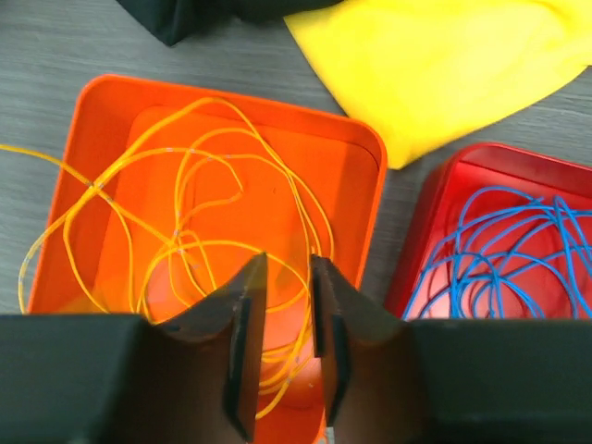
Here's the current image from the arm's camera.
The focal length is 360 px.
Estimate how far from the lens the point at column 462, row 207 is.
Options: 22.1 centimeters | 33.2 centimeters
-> 22.1 centimeters
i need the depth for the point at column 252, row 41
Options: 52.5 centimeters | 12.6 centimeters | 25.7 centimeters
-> 25.7 centimeters
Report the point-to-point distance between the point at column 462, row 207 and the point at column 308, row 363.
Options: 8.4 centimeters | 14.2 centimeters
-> 14.2 centimeters
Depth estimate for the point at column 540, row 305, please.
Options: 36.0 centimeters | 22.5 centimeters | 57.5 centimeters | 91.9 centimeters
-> 22.5 centimeters
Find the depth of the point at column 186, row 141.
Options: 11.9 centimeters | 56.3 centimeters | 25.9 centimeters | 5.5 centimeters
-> 25.9 centimeters
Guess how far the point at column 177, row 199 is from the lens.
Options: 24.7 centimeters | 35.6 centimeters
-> 24.7 centimeters
